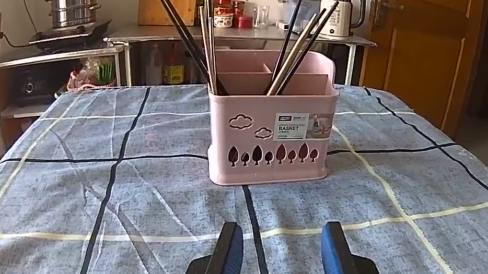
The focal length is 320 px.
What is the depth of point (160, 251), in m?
0.265
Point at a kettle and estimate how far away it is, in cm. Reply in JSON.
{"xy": [339, 24], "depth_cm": 133.4}
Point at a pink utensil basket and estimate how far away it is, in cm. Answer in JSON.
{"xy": [266, 139], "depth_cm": 36.3}
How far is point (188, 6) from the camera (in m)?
1.483
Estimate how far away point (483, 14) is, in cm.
156.5
